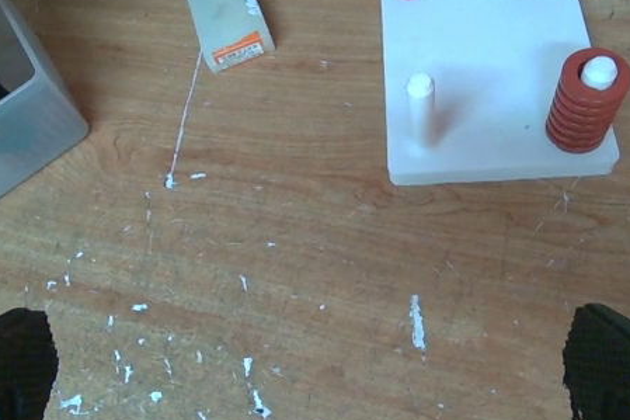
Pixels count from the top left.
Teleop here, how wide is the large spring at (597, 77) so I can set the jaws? About 0.030 m, judging by the image.
